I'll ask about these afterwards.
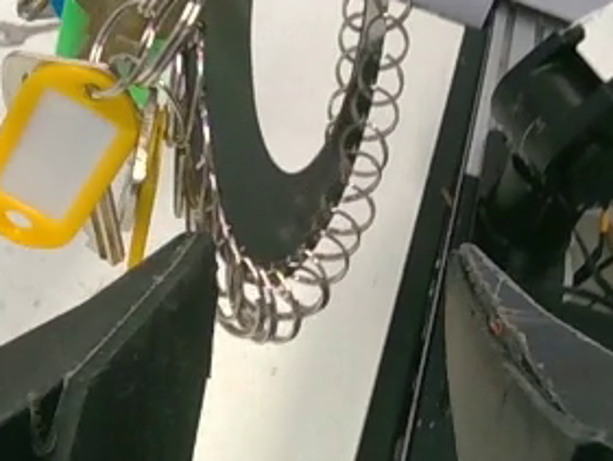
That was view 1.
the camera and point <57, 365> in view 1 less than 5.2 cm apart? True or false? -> False.
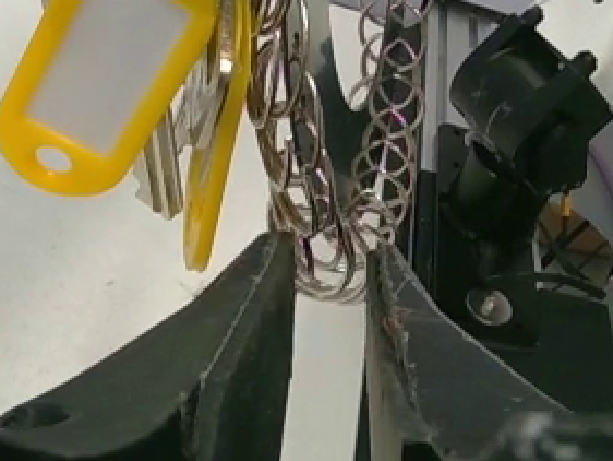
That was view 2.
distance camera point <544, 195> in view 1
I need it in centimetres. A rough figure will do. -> 54 cm.
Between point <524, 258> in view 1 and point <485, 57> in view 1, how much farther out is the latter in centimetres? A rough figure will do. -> 18 cm.
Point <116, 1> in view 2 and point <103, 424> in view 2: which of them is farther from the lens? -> Point <116, 1> in view 2.
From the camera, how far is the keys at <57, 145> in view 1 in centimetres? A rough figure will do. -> 15 cm.
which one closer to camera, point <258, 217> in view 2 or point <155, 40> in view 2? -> Point <155, 40> in view 2.
